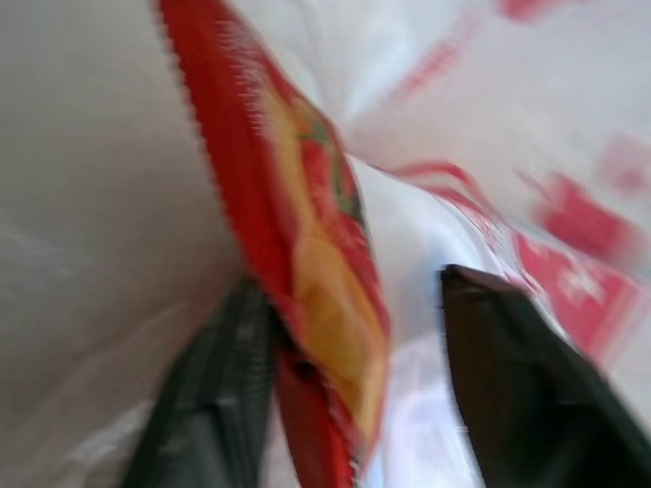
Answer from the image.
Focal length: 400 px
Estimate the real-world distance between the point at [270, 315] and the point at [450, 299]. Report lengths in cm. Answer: 4.2 cm.
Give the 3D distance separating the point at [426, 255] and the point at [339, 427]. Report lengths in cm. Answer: 6.4 cm.
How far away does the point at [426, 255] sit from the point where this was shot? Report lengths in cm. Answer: 11.9 cm.
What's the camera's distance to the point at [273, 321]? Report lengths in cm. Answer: 7.2 cm.
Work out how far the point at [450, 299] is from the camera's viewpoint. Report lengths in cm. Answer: 8.9 cm.
